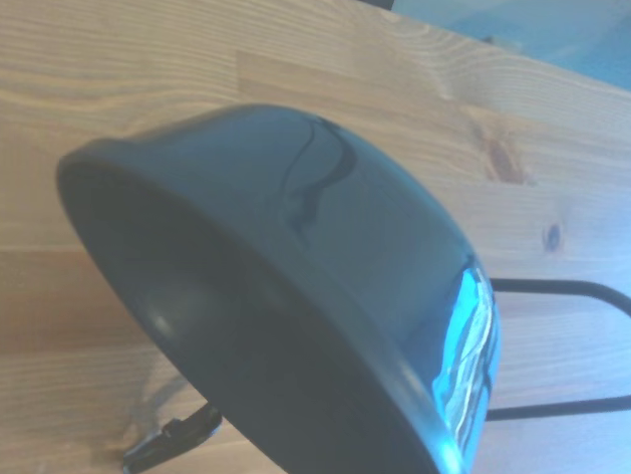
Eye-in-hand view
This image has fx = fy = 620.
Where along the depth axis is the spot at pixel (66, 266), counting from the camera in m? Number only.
0.221
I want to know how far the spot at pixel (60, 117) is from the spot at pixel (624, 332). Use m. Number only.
0.375
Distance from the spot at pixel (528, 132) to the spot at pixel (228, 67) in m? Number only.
0.212
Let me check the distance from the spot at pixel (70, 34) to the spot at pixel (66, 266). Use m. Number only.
0.087
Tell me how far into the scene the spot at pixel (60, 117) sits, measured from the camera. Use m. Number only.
0.227
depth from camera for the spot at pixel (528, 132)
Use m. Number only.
0.393
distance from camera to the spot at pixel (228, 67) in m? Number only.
0.271
